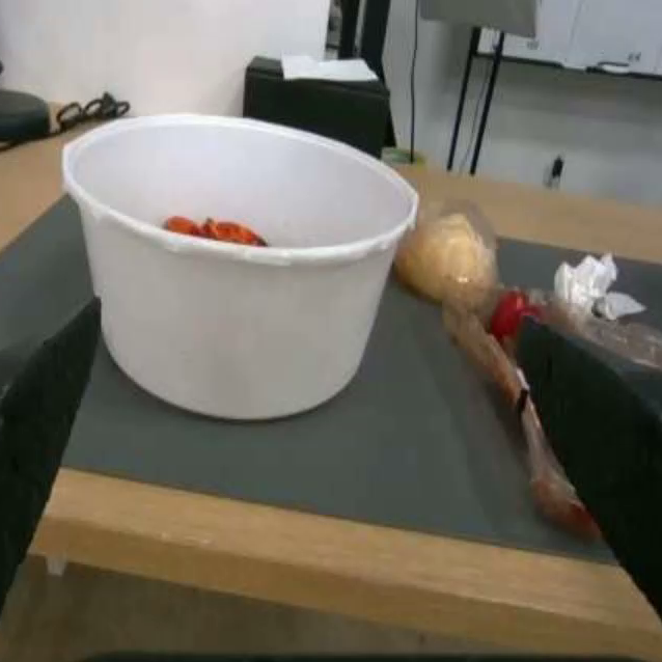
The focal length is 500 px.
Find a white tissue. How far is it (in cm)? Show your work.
Location: (297, 67)
Endpoints: (282, 66), (370, 70)
Span in the image = √((370 - 282)² + (70 - 66)²) = 88 px
Actual span ≈ 12.4 cm
Depth = focal length · actual span / span in the image = 500 · 12.4 / 88 = 70.5 cm
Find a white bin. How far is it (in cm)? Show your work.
Location: (242, 332)
Endpoints: (84, 235), (379, 300)
Span in the image = √((379 - 84)² + (300 - 235)²) = 302 px
Actual span ≈ 16.7 cm
Depth = focal length · actual span / span in the image = 500 · 16.7 / 302 = 27.6 cm
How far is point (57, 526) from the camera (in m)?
0.237
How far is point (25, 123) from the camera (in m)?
0.621
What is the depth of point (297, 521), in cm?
24.6
